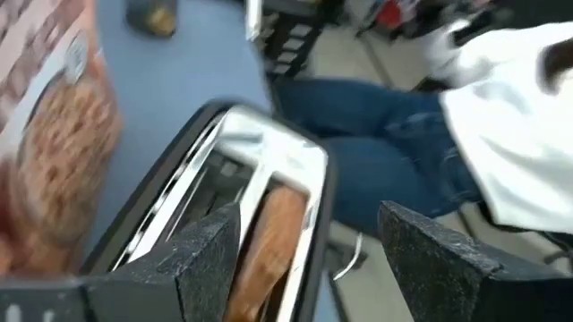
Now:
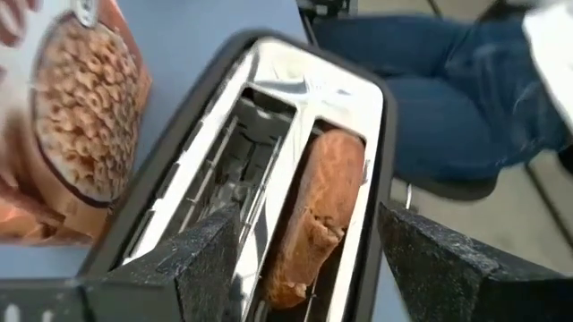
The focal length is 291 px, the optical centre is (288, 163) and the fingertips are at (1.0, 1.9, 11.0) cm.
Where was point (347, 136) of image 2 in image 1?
[295, 193]
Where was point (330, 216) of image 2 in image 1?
[279, 251]
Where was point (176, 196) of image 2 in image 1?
[153, 236]
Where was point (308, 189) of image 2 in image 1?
[262, 231]
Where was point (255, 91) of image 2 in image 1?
[222, 151]
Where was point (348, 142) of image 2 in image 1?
[295, 198]
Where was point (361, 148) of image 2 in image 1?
[305, 204]
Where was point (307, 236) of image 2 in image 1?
[261, 272]
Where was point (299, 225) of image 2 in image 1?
[254, 260]
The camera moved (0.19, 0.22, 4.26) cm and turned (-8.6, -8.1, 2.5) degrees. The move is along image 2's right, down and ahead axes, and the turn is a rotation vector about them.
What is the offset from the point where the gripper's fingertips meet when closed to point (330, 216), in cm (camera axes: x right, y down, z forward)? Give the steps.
In image 1: (279, 251)
Lens distortion: small, but the point shifts too little to triangulate reliably
Estimated depth ≈ 13.3 cm
Right of the camera = (x - centre x) · depth / focal length = (330 - 288) · 13.3 / 291 = 1.9 cm
Down from the camera = (y - centre y) · depth / focal length = (216 - 163) · 13.3 / 291 = 2.4 cm
From the fingertips = (right, down, depth) - fingertips = (1.9, 2.4, 13.3) - (1.0, 1.9, 11.0) = (0.9, 0.5, 2.3) cm
Between the fingers? no
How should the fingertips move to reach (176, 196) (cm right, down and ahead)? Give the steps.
In image 1: (153, 236)
Lens distortion: small
With the camera's turn undone = (153, 236) rotated by (8.6, 8.1, -2.5) degrees = (205, 193)
Disparity in x = 205 - 176 = 29 px
Pixels from centre = 205 - 288 = -83 px
Depth = (focal length · move right - pixels from centre · move ahead) / disparity = (291 · 0.19 - (-83) · 4.26) / 29 = (55.29 - (-353.58)) / 29 = 408.87 / 29 = 14.1 cm
Right of the camera = (x - centre x) · depth / focal length = (176 - 288) · 14.1 / 291 = -5.4 cm
Down from the camera = (y - centre y) · depth / focal length = (196 - 163) · 14.1 / 291 = 1.6 cm
From the fingertips = (right, down, depth) - fingertips = (-5.4, 1.6, 14.1) - (1.0, 1.9, 11.0) = (-6.4, -0.3, 3.1) cm
Between the fingers? no
